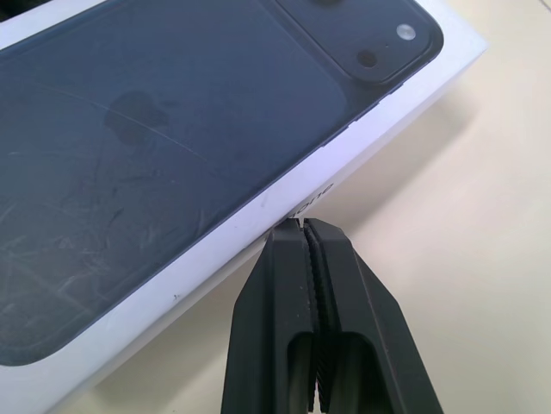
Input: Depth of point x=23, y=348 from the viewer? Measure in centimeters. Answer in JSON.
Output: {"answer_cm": 7.4}
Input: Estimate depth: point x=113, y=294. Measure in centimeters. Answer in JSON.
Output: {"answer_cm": 7.9}
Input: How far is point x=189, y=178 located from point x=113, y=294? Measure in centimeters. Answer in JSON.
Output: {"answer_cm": 3.4}
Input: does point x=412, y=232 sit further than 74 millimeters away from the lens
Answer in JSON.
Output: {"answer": true}
